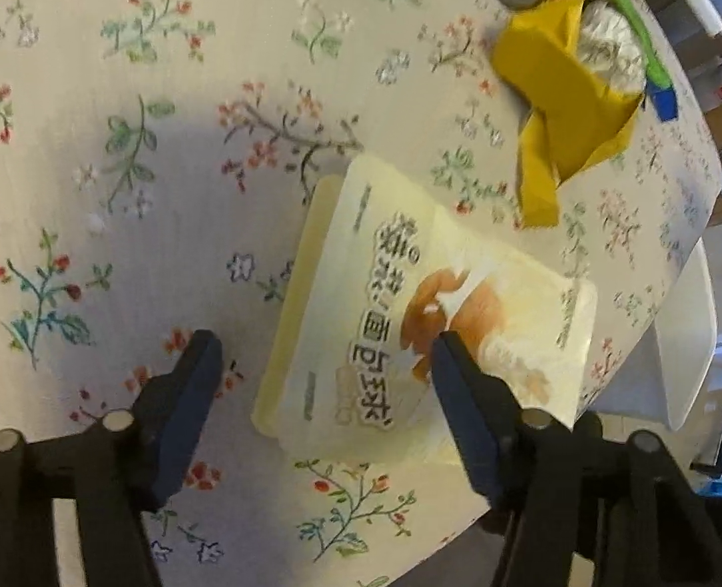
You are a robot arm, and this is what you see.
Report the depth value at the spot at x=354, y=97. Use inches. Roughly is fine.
6
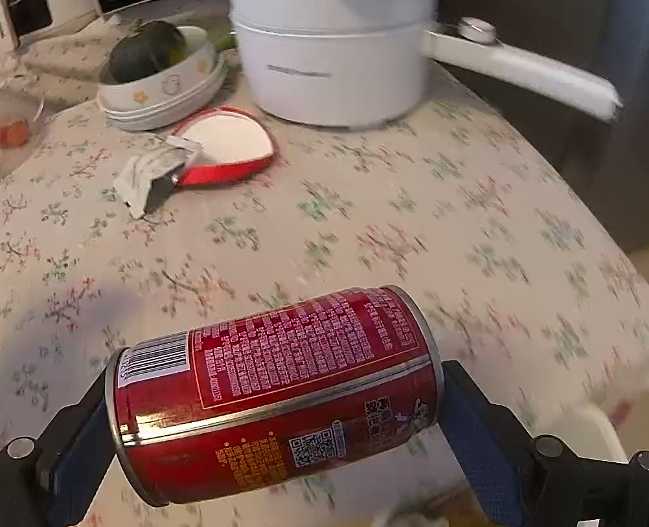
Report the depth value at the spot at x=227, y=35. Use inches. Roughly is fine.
17
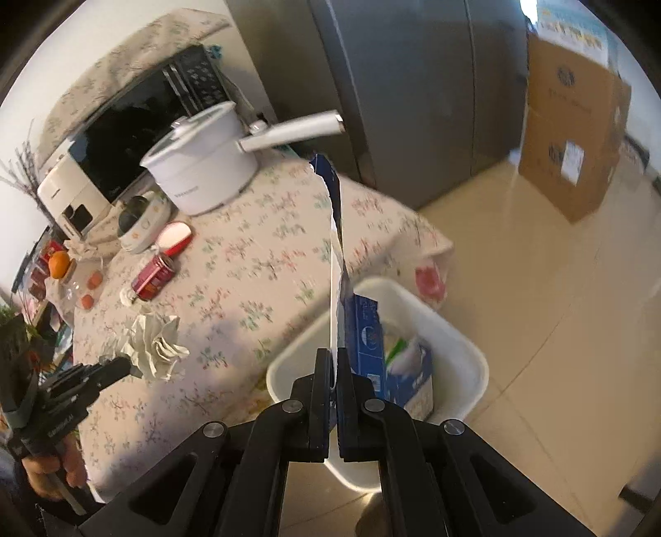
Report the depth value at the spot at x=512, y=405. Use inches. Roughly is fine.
16
